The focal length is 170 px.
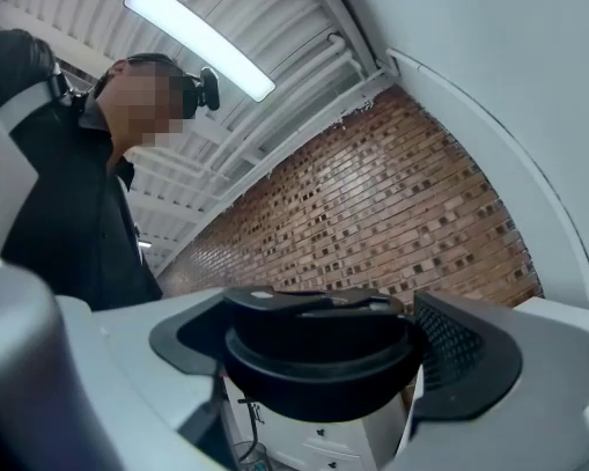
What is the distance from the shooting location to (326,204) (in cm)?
127.4

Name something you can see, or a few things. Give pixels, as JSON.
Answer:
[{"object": "white cabinet", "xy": [326, 454]}]

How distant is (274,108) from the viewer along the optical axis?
56.14 inches

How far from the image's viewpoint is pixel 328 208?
1.26 m

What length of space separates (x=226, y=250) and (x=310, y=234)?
1289 millimetres

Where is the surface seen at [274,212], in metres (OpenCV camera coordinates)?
(-0.189, -0.217, 1.659)

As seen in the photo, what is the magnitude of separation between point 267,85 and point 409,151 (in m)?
1.14

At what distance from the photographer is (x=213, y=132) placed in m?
1.64

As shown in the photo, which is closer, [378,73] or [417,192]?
[417,192]

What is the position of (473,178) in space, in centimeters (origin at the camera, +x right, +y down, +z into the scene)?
(97.1, -27.9, 62.0)

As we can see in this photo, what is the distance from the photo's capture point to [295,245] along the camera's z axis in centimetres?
141.0

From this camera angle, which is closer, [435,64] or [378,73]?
[435,64]

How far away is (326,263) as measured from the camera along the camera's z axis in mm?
1196

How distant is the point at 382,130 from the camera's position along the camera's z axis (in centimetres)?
103.8

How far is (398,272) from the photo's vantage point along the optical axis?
0.87m

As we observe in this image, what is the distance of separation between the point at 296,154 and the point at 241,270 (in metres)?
1.32

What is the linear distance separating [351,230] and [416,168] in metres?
0.58

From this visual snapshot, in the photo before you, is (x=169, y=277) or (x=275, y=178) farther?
(x=169, y=277)
